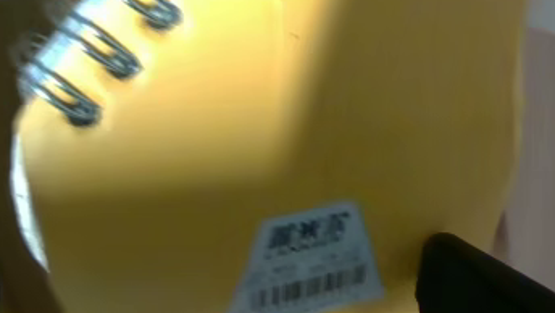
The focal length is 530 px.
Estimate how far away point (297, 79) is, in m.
0.076
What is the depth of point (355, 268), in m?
0.089
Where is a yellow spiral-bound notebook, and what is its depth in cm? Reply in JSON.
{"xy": [268, 123], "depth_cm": 7.8}
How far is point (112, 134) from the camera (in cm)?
7.5
